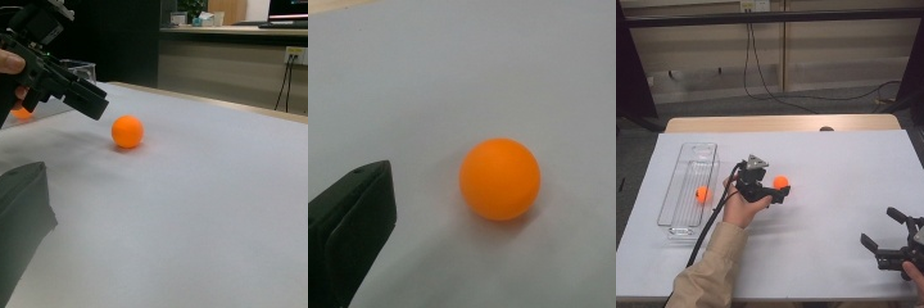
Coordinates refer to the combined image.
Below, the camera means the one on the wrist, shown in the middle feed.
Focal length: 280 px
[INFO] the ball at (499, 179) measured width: 38 mm
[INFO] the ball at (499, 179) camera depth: 122 mm
